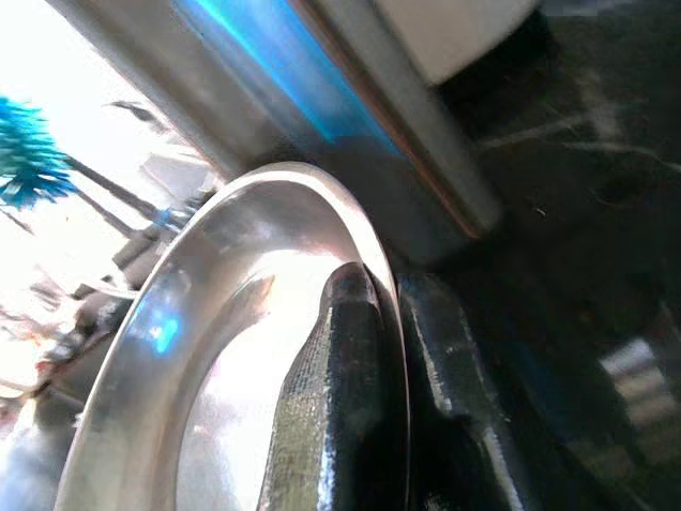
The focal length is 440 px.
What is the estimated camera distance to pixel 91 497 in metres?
0.187

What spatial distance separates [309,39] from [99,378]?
18.5 cm

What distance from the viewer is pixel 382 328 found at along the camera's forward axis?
0.077m

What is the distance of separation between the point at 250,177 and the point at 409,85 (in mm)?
80

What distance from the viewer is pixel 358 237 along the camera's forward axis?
4.06 inches

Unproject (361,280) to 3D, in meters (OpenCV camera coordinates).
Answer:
(0.004, 0.005, 0.082)

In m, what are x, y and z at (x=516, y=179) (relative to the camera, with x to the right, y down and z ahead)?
(0.099, -0.043, 0.236)

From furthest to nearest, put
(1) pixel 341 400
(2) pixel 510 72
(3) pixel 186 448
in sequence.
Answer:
(2) pixel 510 72 → (3) pixel 186 448 → (1) pixel 341 400

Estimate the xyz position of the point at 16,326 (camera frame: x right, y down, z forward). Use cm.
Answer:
(-48.3, 10.5, 62.5)

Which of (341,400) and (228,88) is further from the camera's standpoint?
(228,88)

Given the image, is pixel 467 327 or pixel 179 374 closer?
pixel 467 327

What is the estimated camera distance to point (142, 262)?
21.74 inches

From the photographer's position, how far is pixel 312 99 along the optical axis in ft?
0.580

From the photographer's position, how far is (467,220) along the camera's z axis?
0.216m

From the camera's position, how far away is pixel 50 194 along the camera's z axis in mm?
333

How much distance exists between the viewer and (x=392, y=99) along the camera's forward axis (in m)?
0.181

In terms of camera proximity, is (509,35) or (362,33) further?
(509,35)

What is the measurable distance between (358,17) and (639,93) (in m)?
0.162

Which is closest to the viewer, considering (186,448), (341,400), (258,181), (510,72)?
(341,400)

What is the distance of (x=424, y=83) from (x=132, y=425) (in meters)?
0.213

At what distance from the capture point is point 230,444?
17.2 centimetres

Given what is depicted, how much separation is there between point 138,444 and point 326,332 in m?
0.183

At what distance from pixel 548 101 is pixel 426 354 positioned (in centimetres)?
26.2
